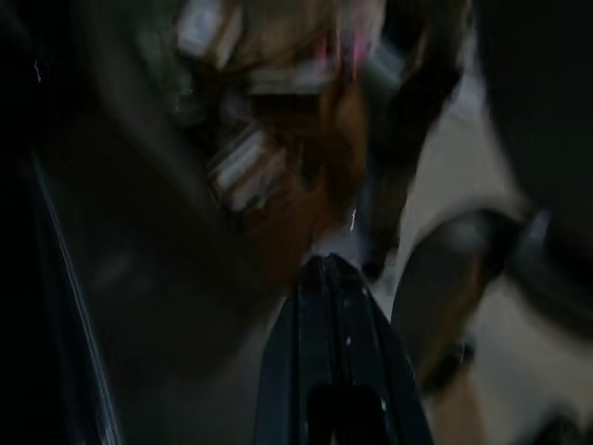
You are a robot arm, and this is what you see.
The surface at (247, 233) and the surface at (183, 156) are 0.230 m apart.
Along the camera's viewing axis, the surface at (250, 273) is 0.912 m out.
The actual distance between the surface at (74, 39) and the surface at (181, 190) is close to 0.510 m.
Of the surface at (183, 156) and the surface at (558, 406), the camera is farther from the surface at (558, 406).
The picture puts the surface at (247, 233) at a depth of 0.874 m.
The surface at (74, 39) has a depth from the camera of 0.933 m.
